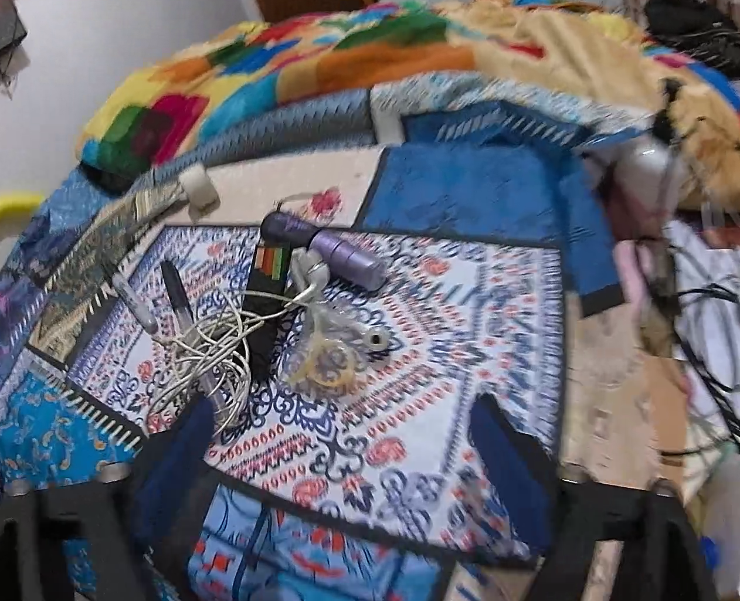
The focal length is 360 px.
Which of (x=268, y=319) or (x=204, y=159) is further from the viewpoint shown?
(x=204, y=159)

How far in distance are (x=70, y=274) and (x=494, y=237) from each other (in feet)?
1.393

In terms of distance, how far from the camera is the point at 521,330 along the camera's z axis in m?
0.169

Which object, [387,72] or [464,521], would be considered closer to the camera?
[464,521]

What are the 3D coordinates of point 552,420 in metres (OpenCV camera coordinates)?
(0.082, 0.053, 0.140)

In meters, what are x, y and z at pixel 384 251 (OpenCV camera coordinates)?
(0.009, -0.029, 0.217)

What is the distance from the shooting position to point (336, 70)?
34.6cm

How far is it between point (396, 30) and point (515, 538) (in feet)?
1.599

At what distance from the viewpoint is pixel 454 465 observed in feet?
0.457

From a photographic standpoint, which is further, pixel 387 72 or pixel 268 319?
pixel 387 72

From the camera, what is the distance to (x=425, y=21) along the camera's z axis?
0.356 m

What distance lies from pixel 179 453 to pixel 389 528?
0.094 metres

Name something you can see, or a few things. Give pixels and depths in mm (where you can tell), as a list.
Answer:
- purple cylinder [344,257]: 198 mm
- clear plastic wrapper [329,359]
- tangled white cable [209,357]
- patterned patchwork blanket [408,385]: 165 mm

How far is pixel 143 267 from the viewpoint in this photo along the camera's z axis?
0.264 metres

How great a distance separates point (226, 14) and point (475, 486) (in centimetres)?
272.5

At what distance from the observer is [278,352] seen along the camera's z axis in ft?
0.621

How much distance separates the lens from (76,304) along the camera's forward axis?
26.4 centimetres

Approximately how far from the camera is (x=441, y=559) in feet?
0.382
